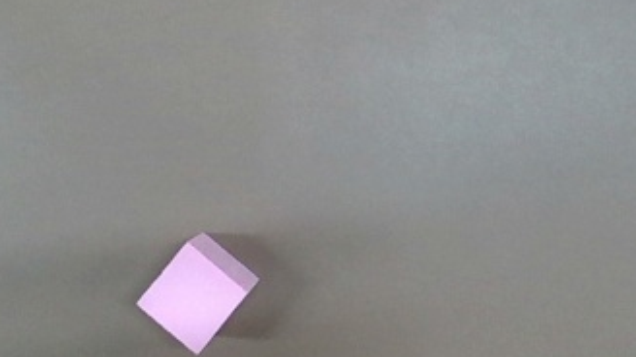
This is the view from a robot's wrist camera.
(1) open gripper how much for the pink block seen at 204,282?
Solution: roughly 2.3 inches
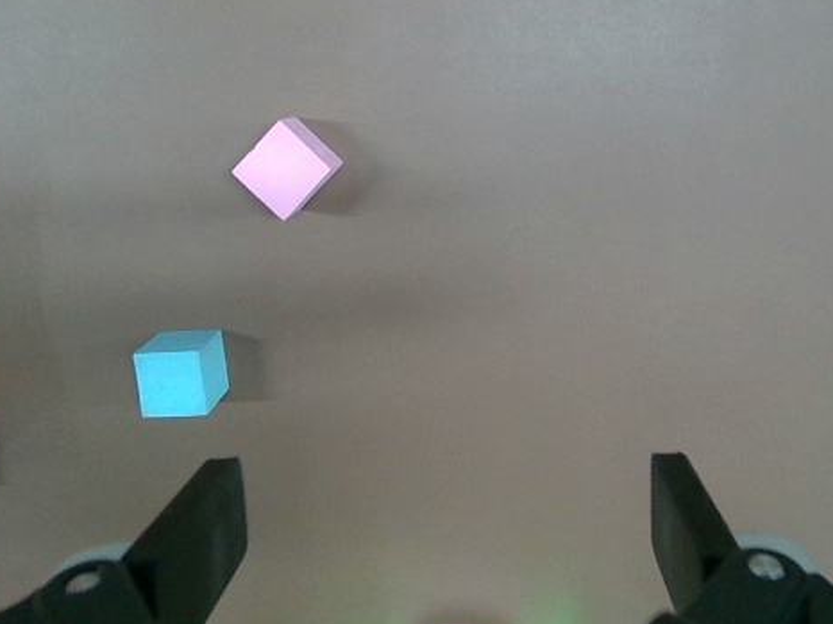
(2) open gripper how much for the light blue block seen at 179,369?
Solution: roughly 3.0 inches
